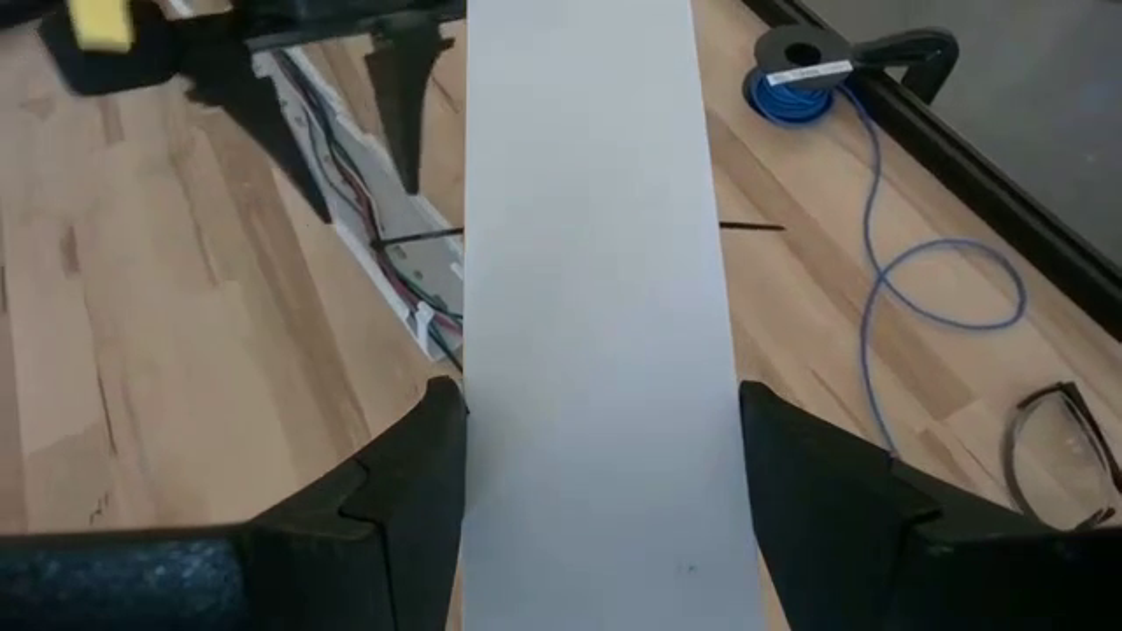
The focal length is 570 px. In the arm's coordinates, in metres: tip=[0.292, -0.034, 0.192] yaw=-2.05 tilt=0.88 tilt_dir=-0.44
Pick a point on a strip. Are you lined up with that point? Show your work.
Strip: pixel (609, 542)
Where the gripper would land if lowered straight down: (611, 413)
Error right in the picture ≈ -0.001 m
Error up in the picture ≈ -0.023 m
Picture right, in the arm's axes = (cos(yaw), sin(yaw)) = (cos(-2.05), sin(-2.05)) = (-0.461, -0.887)
Picture up, in the arm's axes = (-sin(yaw), cos(yaw)) = (0.887, -0.461)
Move = error right × picture right + error up × picture up = -0.001 × (-0.461, -0.887) + (-0.023) × (0.887, -0.461) = (-0.020, 0.011) m
Goal = tip + move = (0.292, -0.034) + (-0.020, 0.011) = (0.272, -0.023) m
Distance to move = √((-0.020)² + 0.011²) = 0.023 m
Lined up (within 0.02 m)? 0.023 ≥ 0.02, so no
